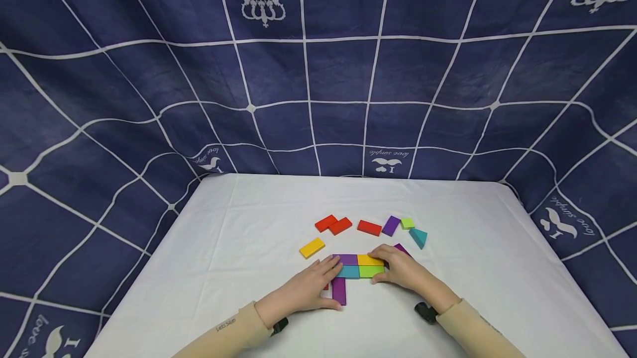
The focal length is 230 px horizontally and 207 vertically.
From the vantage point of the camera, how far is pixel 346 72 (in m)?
0.524

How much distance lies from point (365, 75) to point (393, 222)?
1.373ft

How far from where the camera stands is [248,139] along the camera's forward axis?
2.200ft

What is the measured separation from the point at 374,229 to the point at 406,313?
0.215m

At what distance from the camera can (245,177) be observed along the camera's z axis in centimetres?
79.3

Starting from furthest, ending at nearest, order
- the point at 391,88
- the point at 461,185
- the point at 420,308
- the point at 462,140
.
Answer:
the point at 461,185 → the point at 462,140 → the point at 391,88 → the point at 420,308

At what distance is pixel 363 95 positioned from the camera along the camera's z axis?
0.563 meters

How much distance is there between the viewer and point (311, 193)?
0.738 meters

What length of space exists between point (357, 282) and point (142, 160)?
24.68 inches

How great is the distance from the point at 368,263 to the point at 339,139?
15.26 inches

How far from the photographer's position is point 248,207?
0.695 m

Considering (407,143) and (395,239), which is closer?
(395,239)

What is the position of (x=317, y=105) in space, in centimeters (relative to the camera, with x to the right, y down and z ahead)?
(-1.4, -21.8, 61.1)

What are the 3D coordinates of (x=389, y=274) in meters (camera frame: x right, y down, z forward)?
(0.138, 0.220, 0.475)

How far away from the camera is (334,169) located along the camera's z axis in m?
0.813

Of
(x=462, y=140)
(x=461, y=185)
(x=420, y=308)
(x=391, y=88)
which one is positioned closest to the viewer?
(x=420, y=308)

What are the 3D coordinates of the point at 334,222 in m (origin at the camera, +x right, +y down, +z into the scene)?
(0.032, 0.134, 0.629)

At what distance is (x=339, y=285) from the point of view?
511 millimetres

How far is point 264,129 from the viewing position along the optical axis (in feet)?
2.102

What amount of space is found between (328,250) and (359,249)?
0.078 m

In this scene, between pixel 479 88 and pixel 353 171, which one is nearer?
pixel 479 88

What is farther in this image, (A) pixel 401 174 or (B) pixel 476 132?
(A) pixel 401 174

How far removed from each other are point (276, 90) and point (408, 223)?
0.517 m
